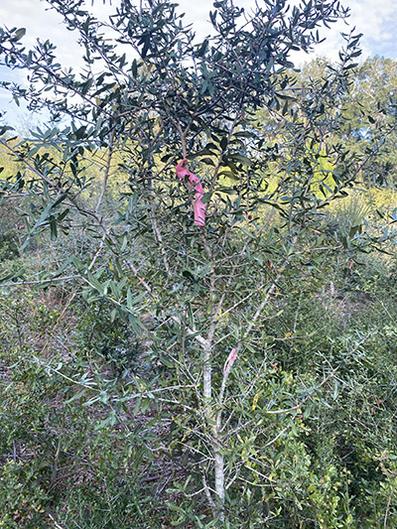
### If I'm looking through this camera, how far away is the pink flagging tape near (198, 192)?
The depth is 52.8 inches.

